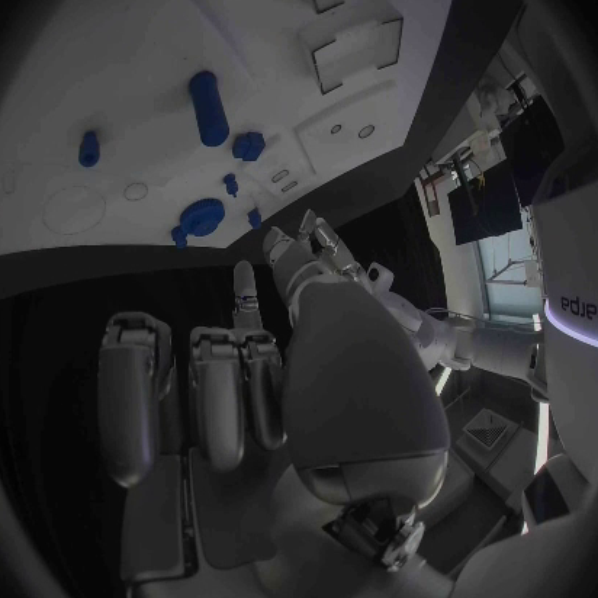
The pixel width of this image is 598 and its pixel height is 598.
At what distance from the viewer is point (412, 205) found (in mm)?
1639

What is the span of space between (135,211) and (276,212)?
262 millimetres

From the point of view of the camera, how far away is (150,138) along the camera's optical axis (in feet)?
0.30

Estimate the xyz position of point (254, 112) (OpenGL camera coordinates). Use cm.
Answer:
(-3.6, 12.8, -13.5)

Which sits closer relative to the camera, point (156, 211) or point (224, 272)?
point (156, 211)

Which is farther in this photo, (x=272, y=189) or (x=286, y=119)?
(x=272, y=189)

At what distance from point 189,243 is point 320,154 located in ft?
0.78

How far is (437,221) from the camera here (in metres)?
2.92

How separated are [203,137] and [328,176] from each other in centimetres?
26.7

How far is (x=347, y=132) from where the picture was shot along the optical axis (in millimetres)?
200

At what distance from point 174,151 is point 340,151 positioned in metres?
0.21

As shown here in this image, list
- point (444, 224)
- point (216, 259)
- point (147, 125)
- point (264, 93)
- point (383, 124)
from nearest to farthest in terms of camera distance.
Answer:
1. point (147, 125)
2. point (264, 93)
3. point (383, 124)
4. point (216, 259)
5. point (444, 224)

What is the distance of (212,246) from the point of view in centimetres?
36.1

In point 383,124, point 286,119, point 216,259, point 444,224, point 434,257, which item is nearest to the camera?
point 286,119

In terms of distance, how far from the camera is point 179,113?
0.09 metres

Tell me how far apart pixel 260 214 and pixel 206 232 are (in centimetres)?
11.8

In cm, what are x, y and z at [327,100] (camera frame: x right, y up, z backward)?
(2.9, 15.3, -15.2)

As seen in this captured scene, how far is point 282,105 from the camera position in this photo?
5.52 inches

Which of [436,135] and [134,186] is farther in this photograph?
[436,135]

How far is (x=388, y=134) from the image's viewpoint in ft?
0.75

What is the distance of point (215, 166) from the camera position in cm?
17.2

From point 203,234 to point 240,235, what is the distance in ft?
0.47

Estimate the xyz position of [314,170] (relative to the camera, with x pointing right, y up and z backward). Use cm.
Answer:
(2.4, 15.3, -26.6)
